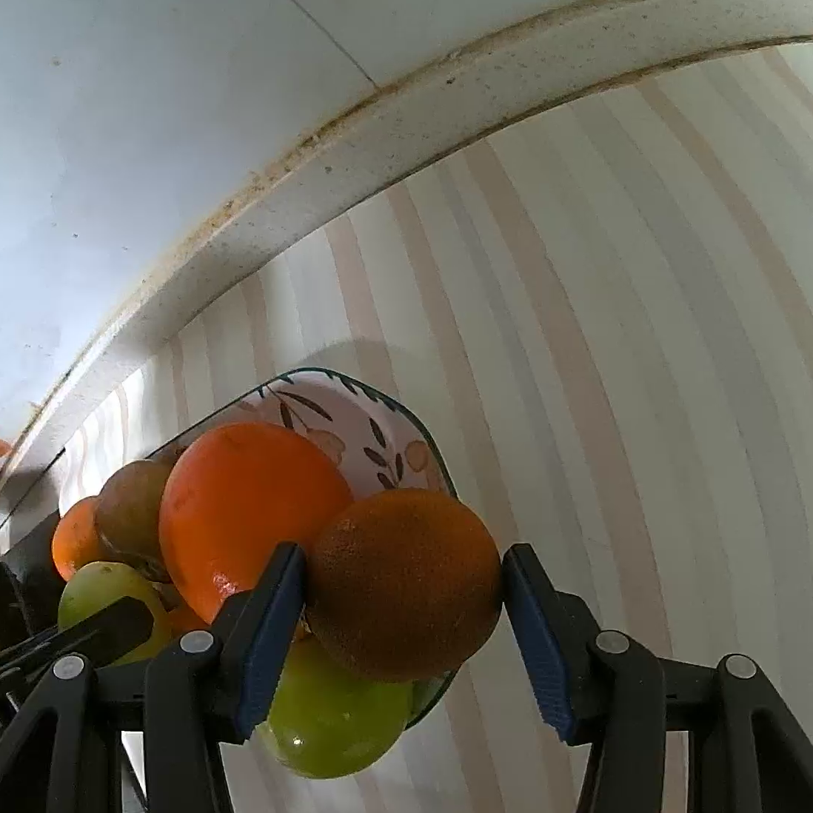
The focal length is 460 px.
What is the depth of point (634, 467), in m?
0.148
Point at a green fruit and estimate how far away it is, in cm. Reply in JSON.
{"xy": [99, 582], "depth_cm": 14.3}
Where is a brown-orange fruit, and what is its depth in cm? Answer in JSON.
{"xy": [403, 575], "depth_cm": 9.8}
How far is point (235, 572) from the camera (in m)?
0.129
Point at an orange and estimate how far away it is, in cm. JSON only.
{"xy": [247, 489], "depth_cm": 13.6}
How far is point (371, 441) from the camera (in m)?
0.183
